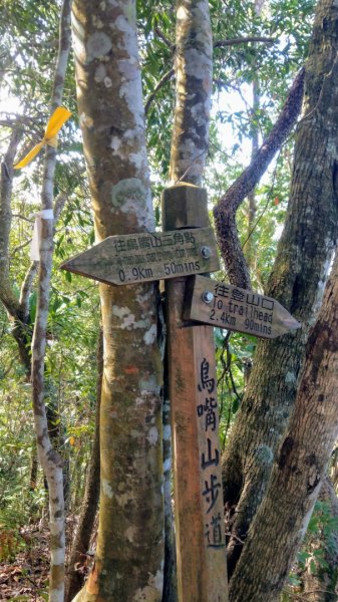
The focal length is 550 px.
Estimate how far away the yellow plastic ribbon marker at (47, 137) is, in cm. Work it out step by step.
Edges: (64, 107), (18, 169)
Real size parallel to the image plane ≈ 30.3 cm
Size in the image = √((64 - 18)² + (169 - 107)²) = 77 px
Distance = focal length · real size / size in the image = 550 · 30.3 / 77 = 216.4 cm
